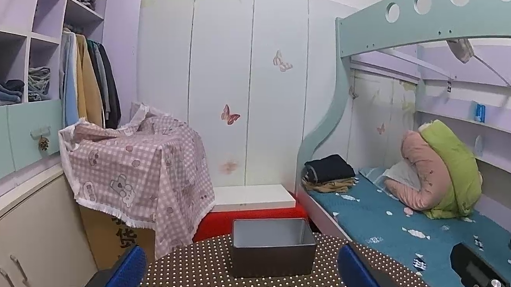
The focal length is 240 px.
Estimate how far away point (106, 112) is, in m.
1.190
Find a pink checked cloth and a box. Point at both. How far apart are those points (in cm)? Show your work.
Pink checked cloth: at (144, 171), depth: about 82.5 cm
Box: at (271, 246), depth: about 37.9 cm
Offset across the image: about 43.0 cm
Depth offset = 82.5 - 37.9 = 44.6 cm
Distance = sqrt(offset across the image^2 + depth offset^2) = sqrt(43.0^2 + 44.6^2) = 62.0 cm
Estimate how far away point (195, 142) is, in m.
1.369
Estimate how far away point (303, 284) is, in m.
0.380
